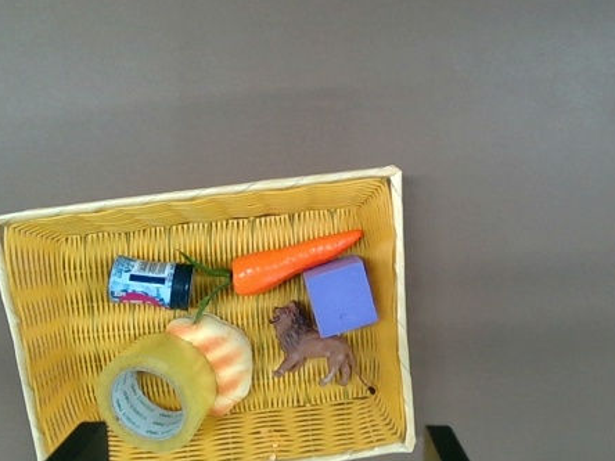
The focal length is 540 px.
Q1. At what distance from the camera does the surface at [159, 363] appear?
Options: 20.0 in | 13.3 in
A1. 20.0 in

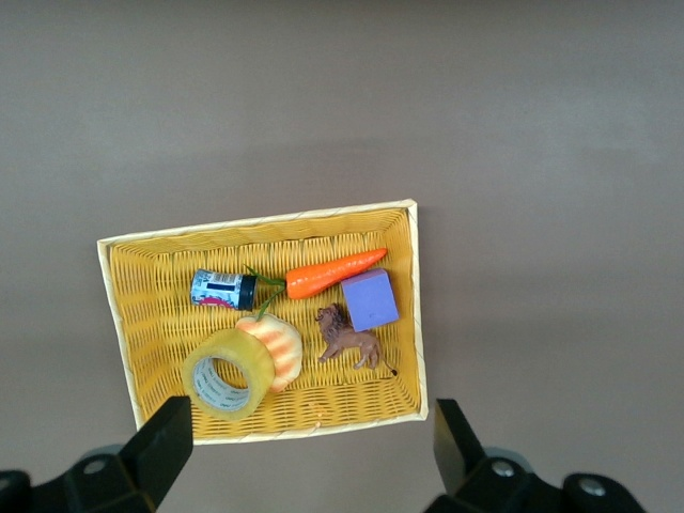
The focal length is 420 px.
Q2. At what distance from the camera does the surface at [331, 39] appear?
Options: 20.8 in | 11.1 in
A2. 20.8 in

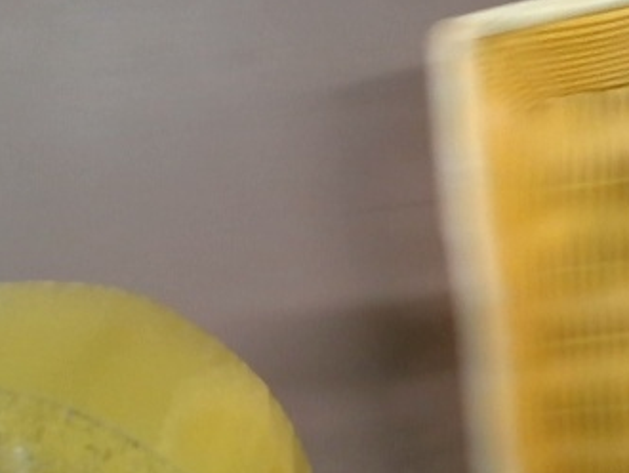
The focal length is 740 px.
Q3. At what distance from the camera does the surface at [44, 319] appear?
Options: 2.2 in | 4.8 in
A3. 4.8 in

